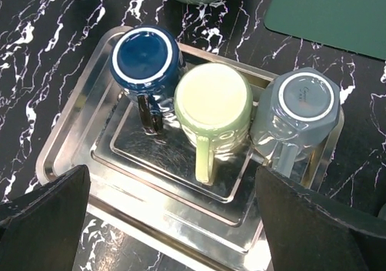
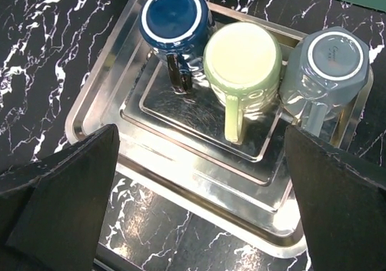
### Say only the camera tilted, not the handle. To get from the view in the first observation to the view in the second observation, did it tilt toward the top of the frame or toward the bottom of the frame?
toward the bottom of the frame

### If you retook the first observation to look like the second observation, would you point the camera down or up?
down

